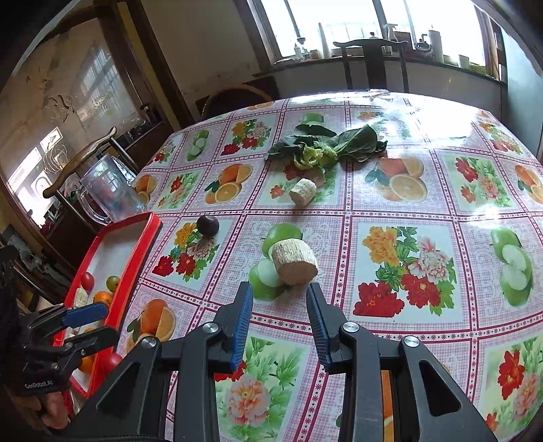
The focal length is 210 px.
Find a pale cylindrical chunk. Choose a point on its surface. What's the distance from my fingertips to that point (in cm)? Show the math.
Where the fingertips would meet: at (278, 291), depth ~ 12.9 cm
Pale cylindrical chunk: at (295, 260), depth ~ 16.0 cm
Forward = object depth - fingertip depth = 16.0 - 12.9 = 3.1 cm
Right of the fingertips ~ 1.3 cm
Down from the fingertips ~ -1.7 cm
Distance = sqrt(forward**2 + right**2 + down**2) = sqrt(3.1**2 + 1.3**2 + (-1.7)**2) = 3.8 cm
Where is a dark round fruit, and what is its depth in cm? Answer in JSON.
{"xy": [206, 224], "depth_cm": 24.1}
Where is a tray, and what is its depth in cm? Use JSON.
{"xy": [119, 251], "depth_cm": 30.4}
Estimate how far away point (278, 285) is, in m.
0.183
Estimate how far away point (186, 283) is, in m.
0.215
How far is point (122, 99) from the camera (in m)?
1.030
